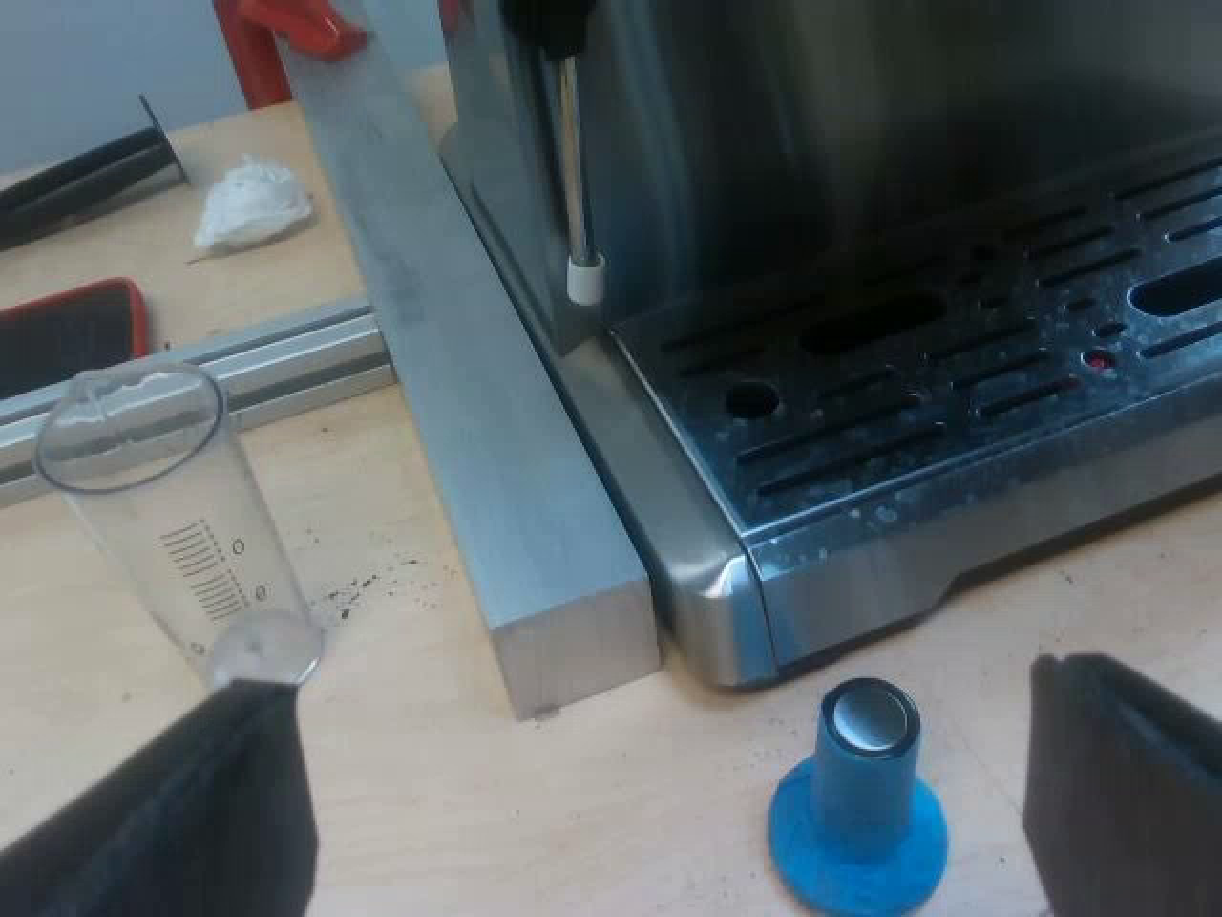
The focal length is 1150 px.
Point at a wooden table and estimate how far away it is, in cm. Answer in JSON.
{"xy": [421, 803], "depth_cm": 36.3}
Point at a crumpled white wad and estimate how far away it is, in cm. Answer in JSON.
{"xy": [252, 201], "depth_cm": 56.7}
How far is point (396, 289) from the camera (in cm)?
46.3
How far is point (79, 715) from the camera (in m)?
0.399
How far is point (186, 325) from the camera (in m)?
0.538
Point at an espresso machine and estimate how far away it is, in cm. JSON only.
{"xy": [917, 230], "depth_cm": 44.6}
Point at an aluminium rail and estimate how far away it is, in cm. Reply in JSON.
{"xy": [266, 363], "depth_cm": 47.6}
